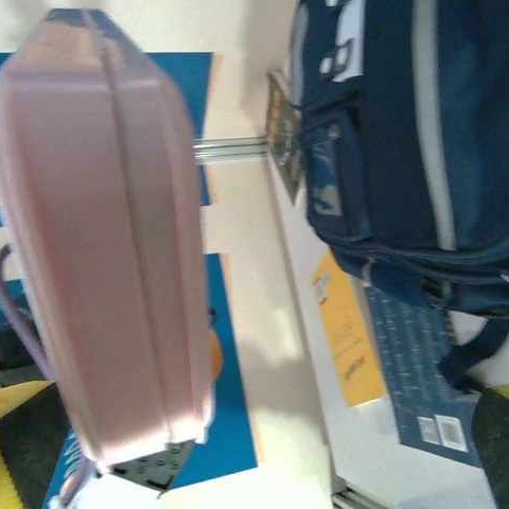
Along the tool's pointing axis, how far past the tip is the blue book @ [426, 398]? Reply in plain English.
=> 242mm more.
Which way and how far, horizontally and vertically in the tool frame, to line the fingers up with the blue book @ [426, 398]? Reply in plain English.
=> Move the gripper 160mm right and 244mm down.
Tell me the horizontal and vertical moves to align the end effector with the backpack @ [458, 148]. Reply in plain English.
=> 99mm right and 25mm up in the tool frame.
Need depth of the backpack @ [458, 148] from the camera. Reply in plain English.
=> It's roughly 218mm from the lens.
